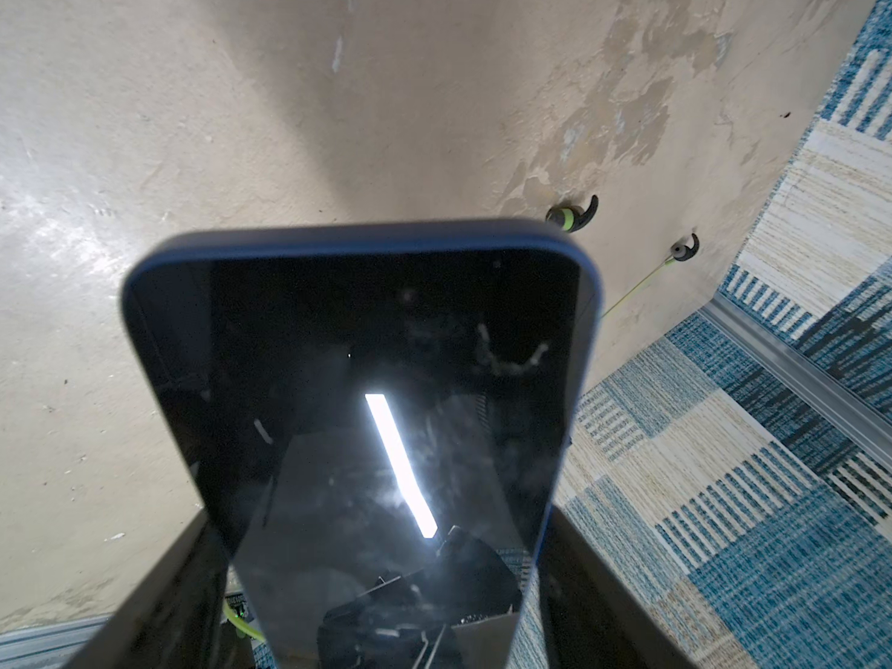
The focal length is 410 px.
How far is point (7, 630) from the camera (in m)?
0.261
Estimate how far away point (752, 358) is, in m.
0.606
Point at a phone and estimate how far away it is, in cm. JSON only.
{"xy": [387, 423], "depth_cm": 7.4}
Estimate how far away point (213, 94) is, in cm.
12.0
